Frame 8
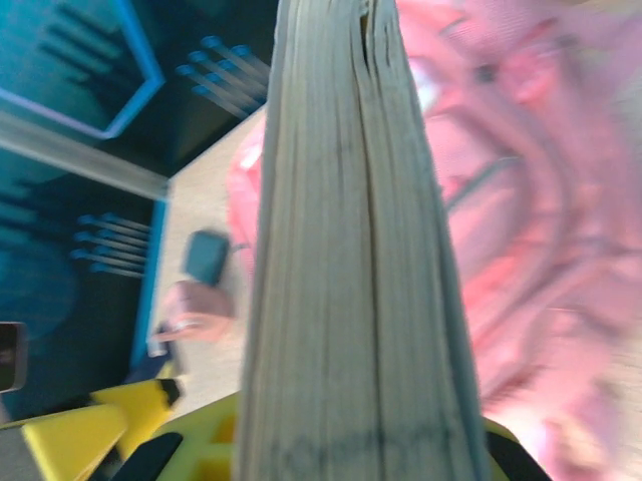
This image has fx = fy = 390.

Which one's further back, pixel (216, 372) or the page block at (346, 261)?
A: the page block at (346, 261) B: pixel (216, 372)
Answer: B: pixel (216, 372)
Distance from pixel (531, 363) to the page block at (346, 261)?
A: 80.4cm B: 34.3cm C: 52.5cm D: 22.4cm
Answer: D: 22.4cm
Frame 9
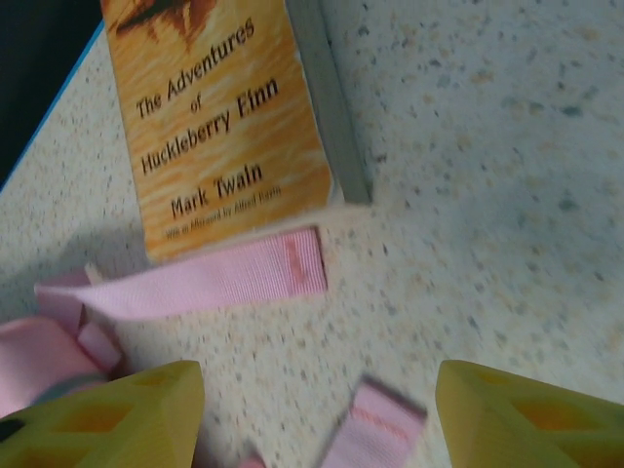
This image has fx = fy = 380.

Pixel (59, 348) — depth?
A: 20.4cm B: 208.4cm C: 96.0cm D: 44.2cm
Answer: A: 20.4cm
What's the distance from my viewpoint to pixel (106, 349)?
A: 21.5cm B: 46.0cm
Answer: A: 21.5cm
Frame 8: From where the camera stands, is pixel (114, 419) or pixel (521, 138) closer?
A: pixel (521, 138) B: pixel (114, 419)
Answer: B: pixel (114, 419)
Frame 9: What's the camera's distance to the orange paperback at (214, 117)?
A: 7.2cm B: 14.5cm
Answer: B: 14.5cm
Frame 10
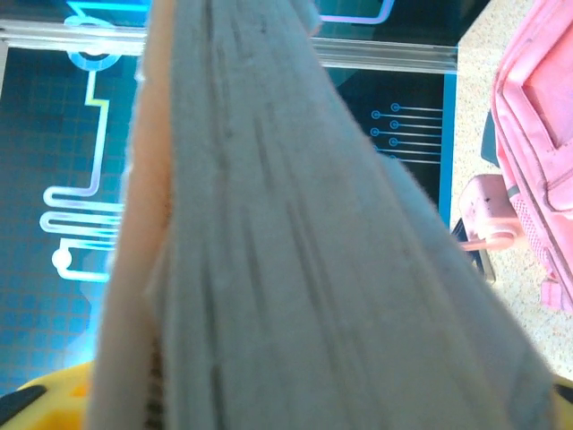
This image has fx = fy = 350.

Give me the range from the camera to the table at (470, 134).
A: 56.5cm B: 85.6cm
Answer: A: 56.5cm
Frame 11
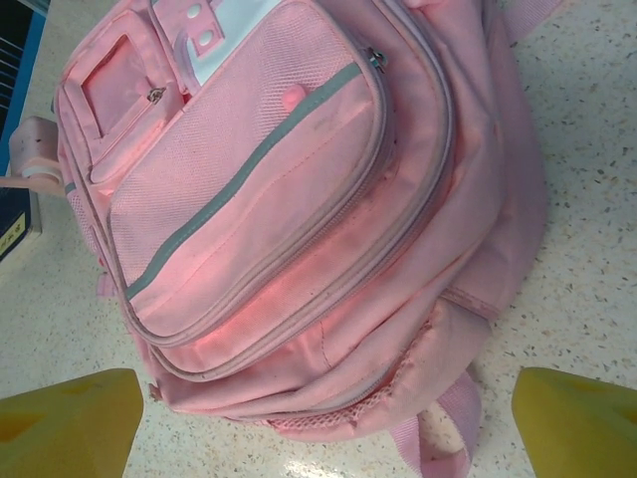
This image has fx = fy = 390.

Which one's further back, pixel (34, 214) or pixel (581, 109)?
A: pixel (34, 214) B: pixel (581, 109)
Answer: A: pixel (34, 214)
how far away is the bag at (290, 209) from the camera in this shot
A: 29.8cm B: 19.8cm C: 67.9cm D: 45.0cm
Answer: B: 19.8cm
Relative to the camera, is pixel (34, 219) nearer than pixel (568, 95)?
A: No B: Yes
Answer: A: No
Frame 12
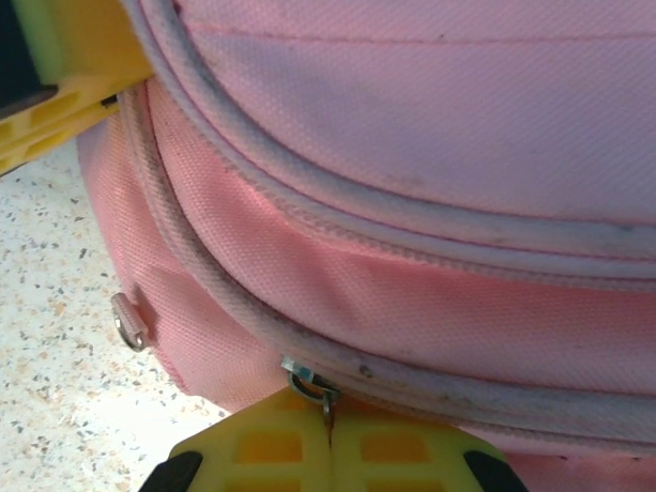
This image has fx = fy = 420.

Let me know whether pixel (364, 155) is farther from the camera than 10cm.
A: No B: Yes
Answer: A: No
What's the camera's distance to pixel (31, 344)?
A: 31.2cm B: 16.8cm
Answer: B: 16.8cm
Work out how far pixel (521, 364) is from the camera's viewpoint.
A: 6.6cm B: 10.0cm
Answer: A: 6.6cm
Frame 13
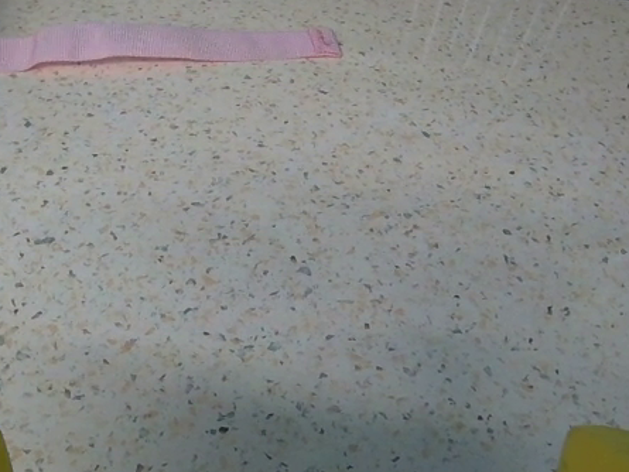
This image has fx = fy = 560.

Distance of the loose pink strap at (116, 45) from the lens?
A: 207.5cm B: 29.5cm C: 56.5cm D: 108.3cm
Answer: B: 29.5cm
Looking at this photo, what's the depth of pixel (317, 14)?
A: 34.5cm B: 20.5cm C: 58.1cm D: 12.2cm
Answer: A: 34.5cm
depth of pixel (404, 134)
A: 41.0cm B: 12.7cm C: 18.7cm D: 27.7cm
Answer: D: 27.7cm
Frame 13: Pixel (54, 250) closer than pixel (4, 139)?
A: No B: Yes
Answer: B: Yes
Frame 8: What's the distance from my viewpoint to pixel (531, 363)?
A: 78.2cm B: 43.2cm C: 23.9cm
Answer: C: 23.9cm
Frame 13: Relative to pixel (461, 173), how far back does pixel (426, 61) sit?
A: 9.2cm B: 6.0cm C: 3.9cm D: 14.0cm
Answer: B: 6.0cm
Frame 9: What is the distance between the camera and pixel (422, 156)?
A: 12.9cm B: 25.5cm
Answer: A: 12.9cm
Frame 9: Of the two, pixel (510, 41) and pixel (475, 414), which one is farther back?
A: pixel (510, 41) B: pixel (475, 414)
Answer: A: pixel (510, 41)
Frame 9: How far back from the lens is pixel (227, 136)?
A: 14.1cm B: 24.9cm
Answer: A: 14.1cm
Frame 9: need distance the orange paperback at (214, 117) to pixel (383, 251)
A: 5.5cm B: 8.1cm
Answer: B: 8.1cm
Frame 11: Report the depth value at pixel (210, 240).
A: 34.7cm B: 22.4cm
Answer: B: 22.4cm
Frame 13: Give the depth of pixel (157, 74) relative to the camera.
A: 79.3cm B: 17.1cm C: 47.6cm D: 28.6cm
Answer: D: 28.6cm
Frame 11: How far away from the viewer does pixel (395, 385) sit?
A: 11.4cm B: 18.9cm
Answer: B: 18.9cm
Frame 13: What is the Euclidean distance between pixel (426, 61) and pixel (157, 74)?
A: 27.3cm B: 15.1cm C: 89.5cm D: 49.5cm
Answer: B: 15.1cm
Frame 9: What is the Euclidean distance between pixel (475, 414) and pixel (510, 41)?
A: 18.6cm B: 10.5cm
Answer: B: 10.5cm
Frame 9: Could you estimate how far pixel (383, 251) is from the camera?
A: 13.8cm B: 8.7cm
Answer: A: 13.8cm
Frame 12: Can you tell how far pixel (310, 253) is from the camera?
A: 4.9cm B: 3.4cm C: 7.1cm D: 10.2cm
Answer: C: 7.1cm
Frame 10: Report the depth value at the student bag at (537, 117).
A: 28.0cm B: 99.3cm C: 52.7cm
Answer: A: 28.0cm
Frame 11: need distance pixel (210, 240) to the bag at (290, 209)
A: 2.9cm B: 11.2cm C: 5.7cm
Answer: C: 5.7cm
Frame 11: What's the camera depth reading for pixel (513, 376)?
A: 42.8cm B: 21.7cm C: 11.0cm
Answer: B: 21.7cm
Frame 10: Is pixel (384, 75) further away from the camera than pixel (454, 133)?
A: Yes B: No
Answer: A: Yes
